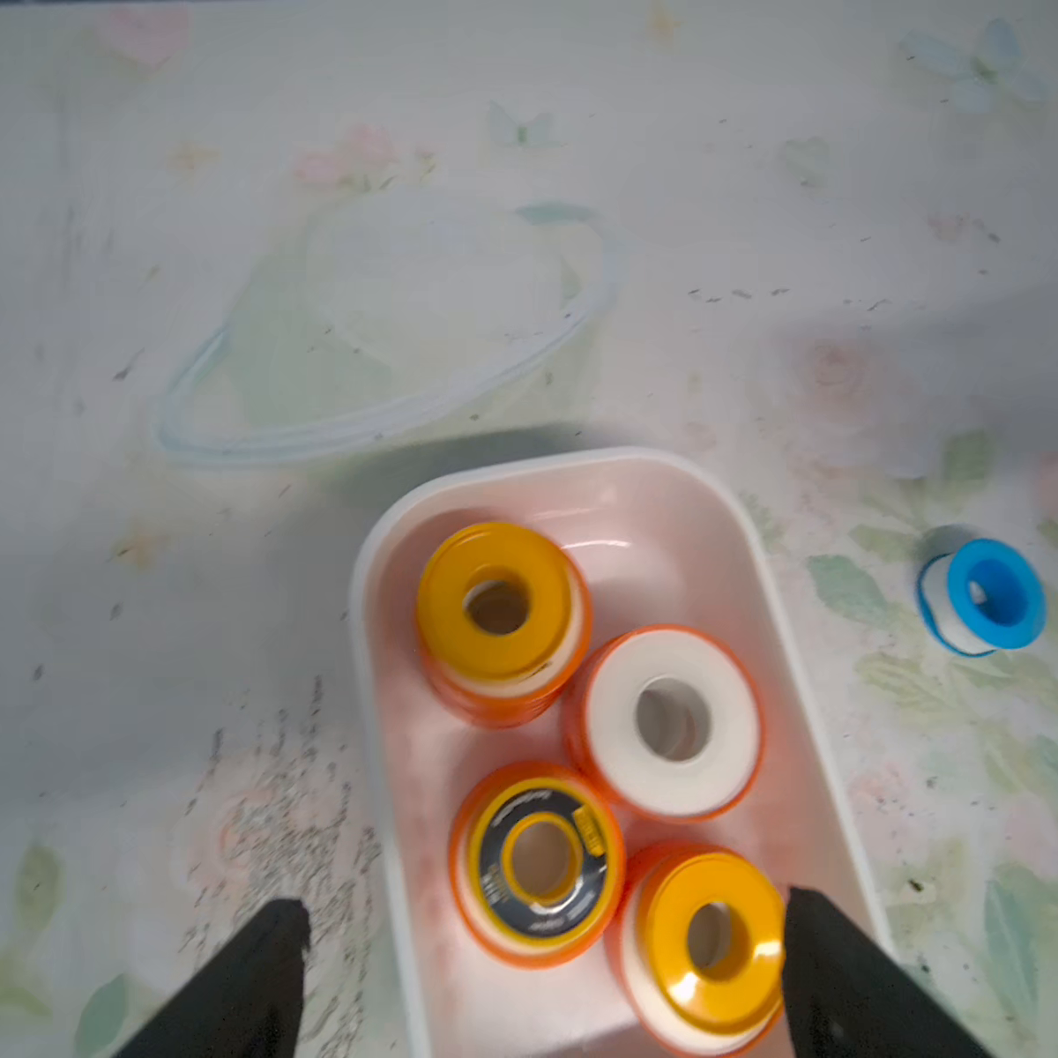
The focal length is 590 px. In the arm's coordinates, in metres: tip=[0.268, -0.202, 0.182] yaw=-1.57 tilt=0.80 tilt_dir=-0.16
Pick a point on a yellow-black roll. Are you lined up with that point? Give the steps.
Yellow-black roll: pixel (540, 856)
Going straight down, the gripper lands at: (484, 825)
Offset right in the image ≈ 0.023 m
Offset up in the image ≈ -0.012 m
Image right, in the arm's axes = (cos(yaw), sin(yaw)) = (cos(-1.57), sin(-1.57)) = (0.001, -1.000)
Image up, in the arm's axes = (-sin(yaw), cos(yaw)) = (1.000, 0.001)
Move = offset right × image right + offset up × image up = 0.023 × (0.001, -1.000) + (-0.012) × (1.000, 0.001) = (-0.012, -0.023) m
Target = tip + move = (0.268, -0.202) + (-0.012, -0.023) = (0.256, -0.225) m
Length of the move = √((-0.012)² + (-0.023)²) = 0.026 m
Lined up (within 0.02 m)? 0.026 ≥ 0.02, so no
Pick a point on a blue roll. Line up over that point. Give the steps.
Blue roll: pixel (993, 596)
Going straight down, the gripper lands at: (484, 825)
Offset right in the image ≈ 0.267 m
Offset up in the image ≈ 0.099 m
Image right, in the arm's axes = (cos(yaw), sin(yaw)) = (cos(-1.57), sin(-1.57)) = (0.001, -1.000)
Image up, in the arm's axes = (-sin(yaw), cos(yaw)) = (1.000, 0.001)
Move = offset right × image right + offset up × image up = 0.267 × (0.001, -1.000) + 0.099 × (1.000, 0.001) = (0.099, -0.267) m
Target = tip + move = (0.268, -0.202) + (0.099, -0.267) = (0.367, -0.469) m
Length of the move = √(0.099² + (-0.267)²) = 0.285 m
Lined up to begin with (within 0.02 m)? 0.285 ≥ 0.02, so no
